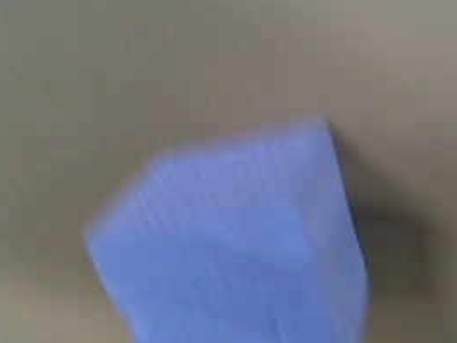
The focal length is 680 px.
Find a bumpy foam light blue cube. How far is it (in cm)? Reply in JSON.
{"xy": [230, 261], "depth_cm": 17.0}
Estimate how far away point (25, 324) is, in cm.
26.2
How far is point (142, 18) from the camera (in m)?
0.207
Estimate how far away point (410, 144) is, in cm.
21.0
